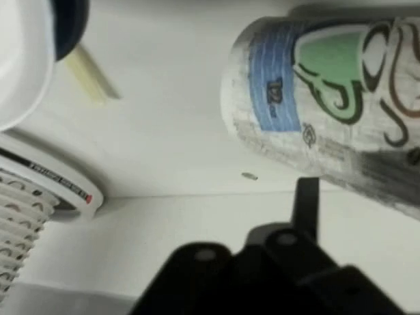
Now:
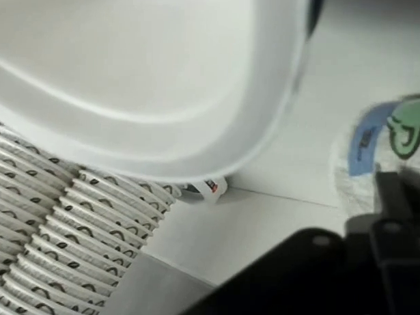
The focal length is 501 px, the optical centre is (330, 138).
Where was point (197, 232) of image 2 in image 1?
[79, 248]
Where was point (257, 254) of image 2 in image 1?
[142, 253]
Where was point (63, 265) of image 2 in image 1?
out of view
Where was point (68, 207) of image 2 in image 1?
out of view
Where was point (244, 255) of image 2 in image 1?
[129, 258]
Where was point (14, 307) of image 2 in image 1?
out of view
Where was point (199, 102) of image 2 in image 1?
[13, 64]
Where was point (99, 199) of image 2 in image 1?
out of view
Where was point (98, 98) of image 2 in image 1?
out of view
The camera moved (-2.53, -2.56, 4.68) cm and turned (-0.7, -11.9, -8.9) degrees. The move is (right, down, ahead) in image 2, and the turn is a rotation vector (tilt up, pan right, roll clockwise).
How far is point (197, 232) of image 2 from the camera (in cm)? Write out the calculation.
Match in image 1: (79, 248)
Lens distortion: small
With the camera's turn undone = (79, 248) rotated by (0.7, 11.9, 8.9) degrees = (186, 204)
Disparity in y = 204 − 232 = -28 px
Pixels from centre = 204 − 138 = 66 px
Depth = (focal length × move down − pixels from centre × move ahead) / disparity = (501 × (-2.56) − 66 × 4.68) / (-28) = (-1282.56 − 308.88) / (-28) = -1591.44 / (-28) = 56.8 cm
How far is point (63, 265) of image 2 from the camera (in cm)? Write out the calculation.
Match in image 1: out of view, so can't triangulate
Estimated depth ≈ 41.4 cm
